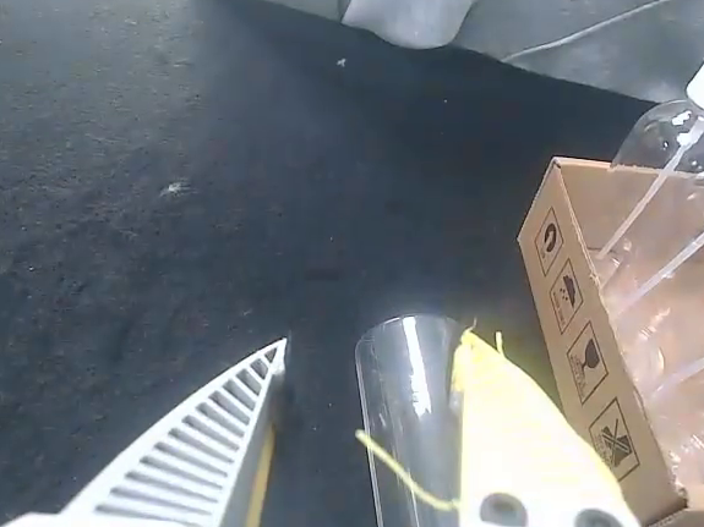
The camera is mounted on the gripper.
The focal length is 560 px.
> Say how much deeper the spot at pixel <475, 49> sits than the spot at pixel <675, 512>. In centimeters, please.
24.8 cm.
